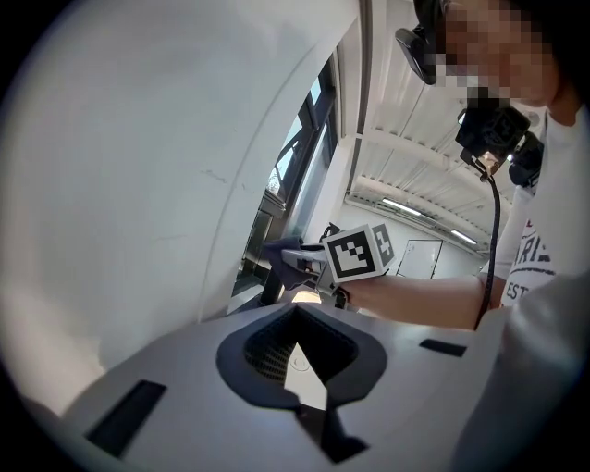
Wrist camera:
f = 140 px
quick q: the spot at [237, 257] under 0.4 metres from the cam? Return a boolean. True
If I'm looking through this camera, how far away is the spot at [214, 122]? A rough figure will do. Around 14 centimetres
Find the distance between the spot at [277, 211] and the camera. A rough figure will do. Around 104 centimetres
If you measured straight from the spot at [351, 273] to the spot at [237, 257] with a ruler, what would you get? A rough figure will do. Around 24 centimetres
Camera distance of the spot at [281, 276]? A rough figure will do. Around 29 centimetres
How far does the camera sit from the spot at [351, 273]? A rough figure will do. Around 17 centimetres
